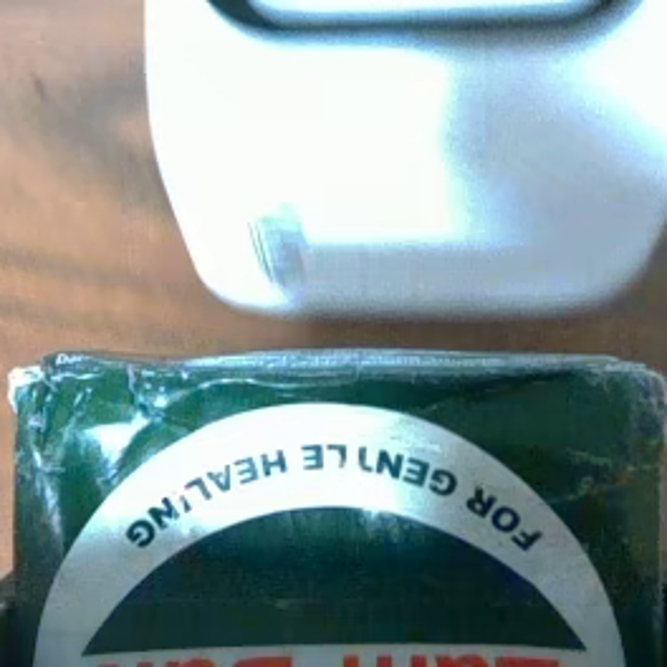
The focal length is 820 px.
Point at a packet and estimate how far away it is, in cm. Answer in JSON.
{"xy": [337, 534], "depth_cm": 7.8}
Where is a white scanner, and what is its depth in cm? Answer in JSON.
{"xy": [428, 34], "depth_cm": 12.6}
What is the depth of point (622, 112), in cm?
12.7
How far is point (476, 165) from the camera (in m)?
0.134
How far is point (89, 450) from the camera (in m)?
0.081
